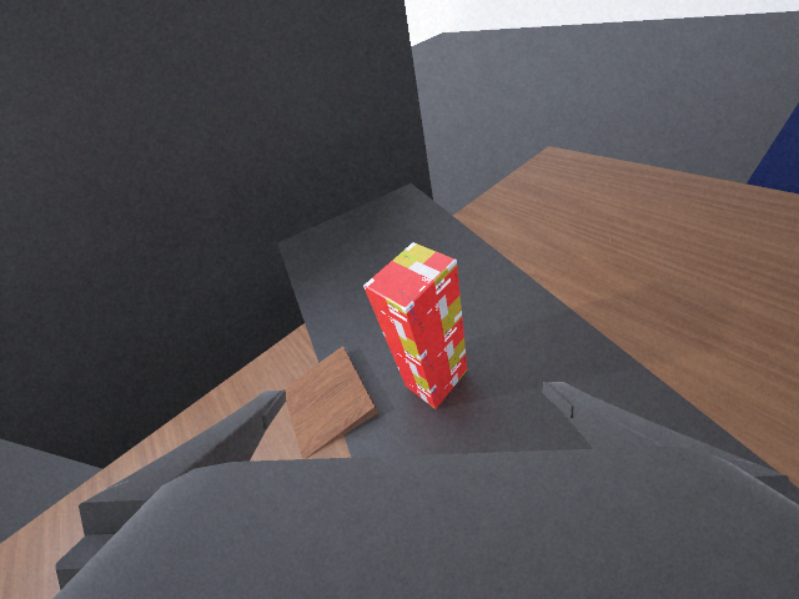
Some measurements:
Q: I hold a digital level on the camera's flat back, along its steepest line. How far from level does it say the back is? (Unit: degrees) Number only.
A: 43
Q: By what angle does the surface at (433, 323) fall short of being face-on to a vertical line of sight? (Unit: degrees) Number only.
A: 90
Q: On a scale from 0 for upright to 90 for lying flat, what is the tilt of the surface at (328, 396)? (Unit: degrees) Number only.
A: 80
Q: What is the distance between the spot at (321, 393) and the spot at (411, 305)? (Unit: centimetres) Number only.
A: 17.6
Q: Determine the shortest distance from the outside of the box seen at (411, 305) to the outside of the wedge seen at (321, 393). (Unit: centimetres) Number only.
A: 3.4
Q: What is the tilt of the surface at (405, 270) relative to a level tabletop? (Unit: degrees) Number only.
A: 0
